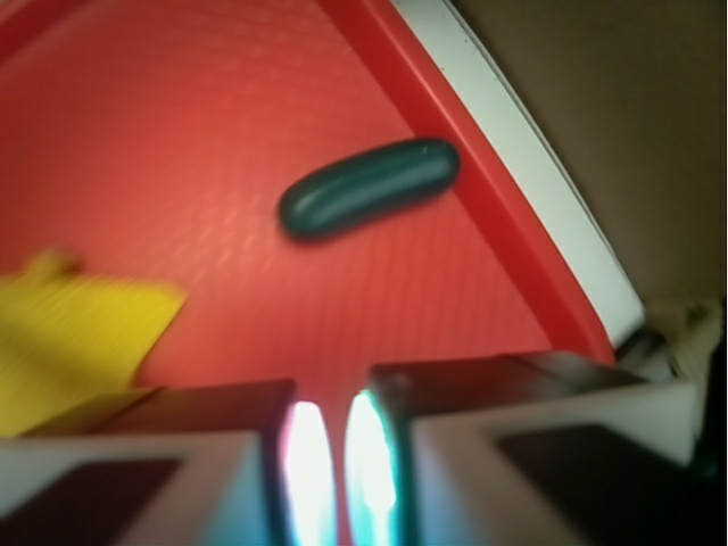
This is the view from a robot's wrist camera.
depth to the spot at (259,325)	15.0 centimeters
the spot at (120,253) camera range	14.0 centimeters
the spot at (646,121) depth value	13.6 centimeters
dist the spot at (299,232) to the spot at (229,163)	4.2 centimeters
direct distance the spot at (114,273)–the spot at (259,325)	5.9 centimeters
